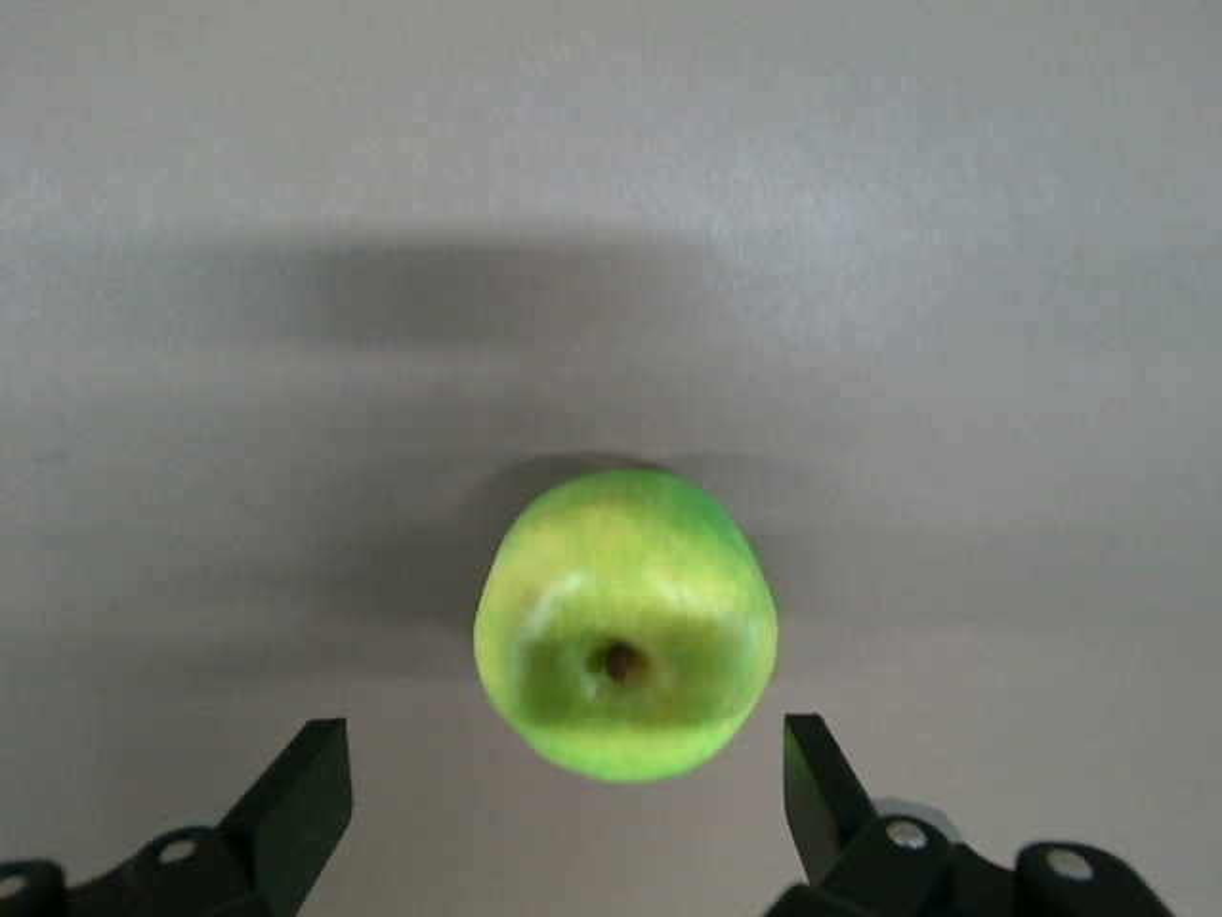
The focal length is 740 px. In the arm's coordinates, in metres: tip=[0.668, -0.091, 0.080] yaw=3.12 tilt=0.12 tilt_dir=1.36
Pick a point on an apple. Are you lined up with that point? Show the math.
Apple: pixel (625, 619)
Going straight down, the gripper lands at: (572, 689)
Offset right in the image ≈ 0.014 m
Offset up in the image ≈ 0.018 m
Image right, in the arm's axes = (cos(yaw), sin(yaw)) = (cos(3.12), sin(3.12)) = (-1.000, 0.022)
Image up, in the arm's axes = (-sin(yaw), cos(yaw)) = (-0.022, -1.000)
Move = offset right · image right + offset up · image up = 0.014 · (-1.000, 0.022) + 0.018 · (-0.022, -1.000) = (-0.014, -0.018) m
Target = tip + move = (0.668, -0.091) + (-0.014, -0.018) = (0.654, -0.109) m
Distance to move = √((-0.014)² + (-0.018)²) = 0.023 m
Lined up (within 0.02 m)? 0.023 ≥ 0.02, so no
